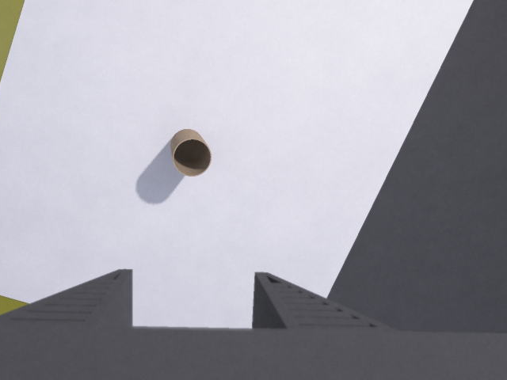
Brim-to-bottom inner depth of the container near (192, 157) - 0.06 m
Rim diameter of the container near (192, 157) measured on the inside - 0.03 m
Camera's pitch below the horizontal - 70 deg
